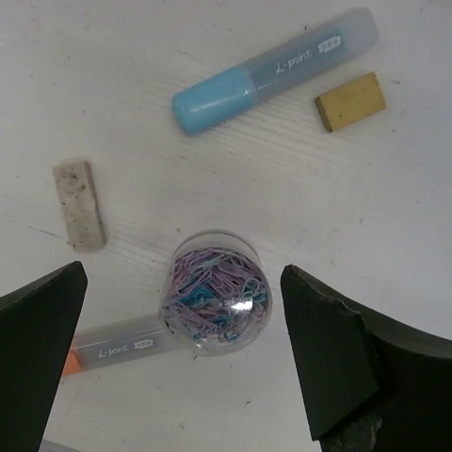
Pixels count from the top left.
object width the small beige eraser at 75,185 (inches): 0.9
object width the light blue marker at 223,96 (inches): 0.9
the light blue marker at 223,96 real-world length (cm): 12.0
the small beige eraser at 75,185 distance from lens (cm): 22.2
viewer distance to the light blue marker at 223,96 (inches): 7.9
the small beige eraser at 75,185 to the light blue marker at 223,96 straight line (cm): 10.1
